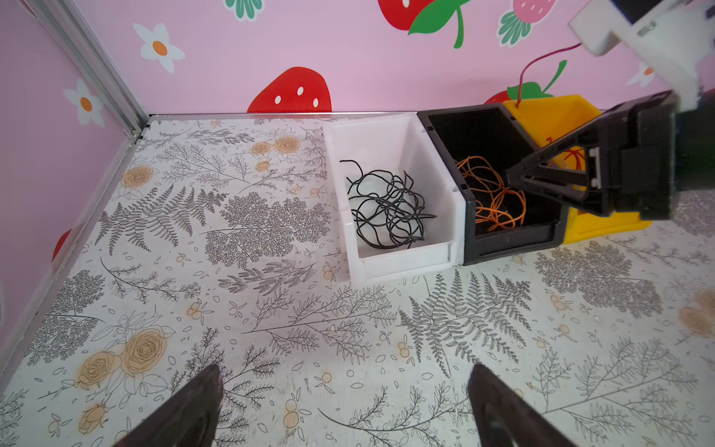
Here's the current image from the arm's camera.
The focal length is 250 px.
Prompt: If the yellow bin at (547, 117) were knocked straight sideways toward the closer of the photo's left and right edges, which edge would it head for, right or left?
Response: Right.

Prompt: If one sentence says the black bin at (482, 131) is not left of centre and another says the black bin at (482, 131) is not right of centre, which sentence is correct, the second or the first?
Response: The first.

